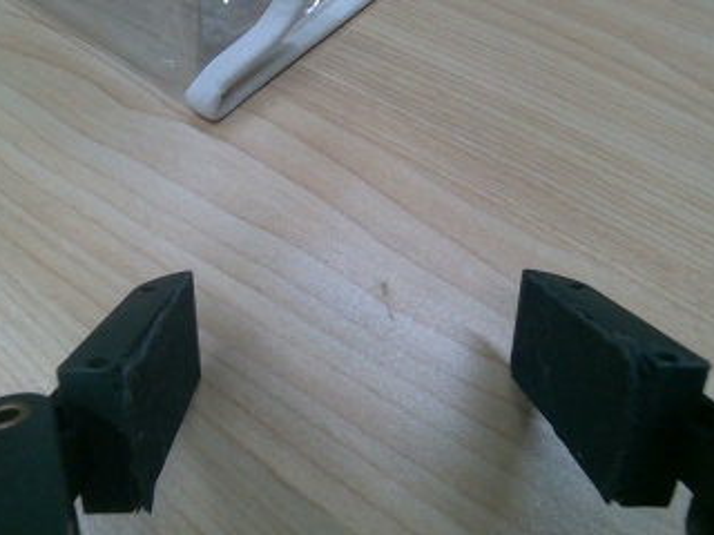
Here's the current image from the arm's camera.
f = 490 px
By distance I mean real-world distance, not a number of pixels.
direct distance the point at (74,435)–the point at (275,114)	4 inches
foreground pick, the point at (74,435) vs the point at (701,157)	the point at (74,435)
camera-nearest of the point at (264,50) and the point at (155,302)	the point at (155,302)
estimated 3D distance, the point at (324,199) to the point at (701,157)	4 inches
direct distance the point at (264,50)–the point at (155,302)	4 inches
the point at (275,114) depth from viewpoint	6 inches
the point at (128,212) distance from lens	5 inches
